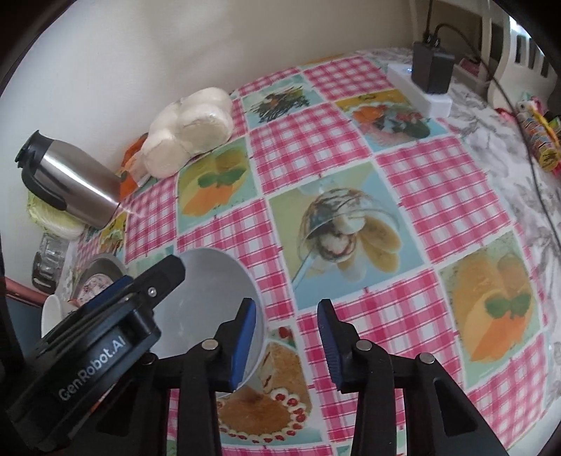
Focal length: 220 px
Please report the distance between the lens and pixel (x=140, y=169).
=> approx. 290 millimeters
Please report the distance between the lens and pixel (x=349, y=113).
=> approx. 228 millimeters
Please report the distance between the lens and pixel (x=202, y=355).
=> approx. 67 millimeters
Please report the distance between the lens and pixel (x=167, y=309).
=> approx. 165 millimeters
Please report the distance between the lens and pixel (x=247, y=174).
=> approx. 239 millimeters
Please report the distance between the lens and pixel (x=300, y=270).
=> approx. 185 millimeters
